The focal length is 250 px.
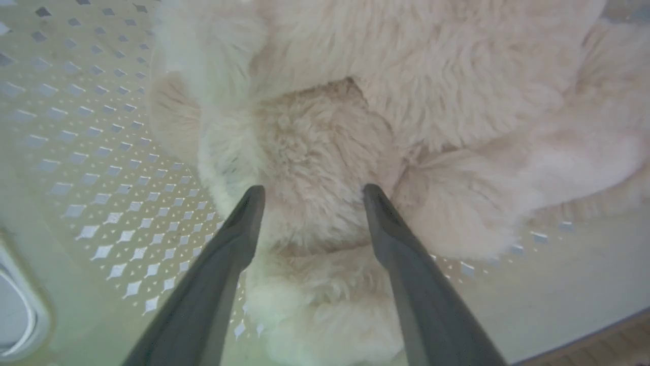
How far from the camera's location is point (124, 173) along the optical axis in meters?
0.156

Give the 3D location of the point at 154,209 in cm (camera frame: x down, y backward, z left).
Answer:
(2.1, -16.3, 11.2)

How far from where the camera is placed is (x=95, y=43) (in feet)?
0.479

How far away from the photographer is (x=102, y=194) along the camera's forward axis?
5.57 inches

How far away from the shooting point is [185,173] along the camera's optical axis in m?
0.193

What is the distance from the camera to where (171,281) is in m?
0.149

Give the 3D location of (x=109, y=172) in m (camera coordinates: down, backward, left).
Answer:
(-0.003, -0.148, 0.130)

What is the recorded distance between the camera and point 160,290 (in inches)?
5.52

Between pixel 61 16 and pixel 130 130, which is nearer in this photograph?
pixel 61 16

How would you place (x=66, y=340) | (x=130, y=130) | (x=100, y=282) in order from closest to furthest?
(x=66, y=340), (x=100, y=282), (x=130, y=130)

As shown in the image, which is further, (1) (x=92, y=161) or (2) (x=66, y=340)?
(1) (x=92, y=161)

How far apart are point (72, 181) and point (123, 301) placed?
0.229 feet

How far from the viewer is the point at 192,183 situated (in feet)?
0.635

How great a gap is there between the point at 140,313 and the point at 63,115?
4.60 inches

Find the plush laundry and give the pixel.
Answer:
[315,152]

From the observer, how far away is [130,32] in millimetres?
163

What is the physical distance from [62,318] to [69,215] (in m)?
0.050
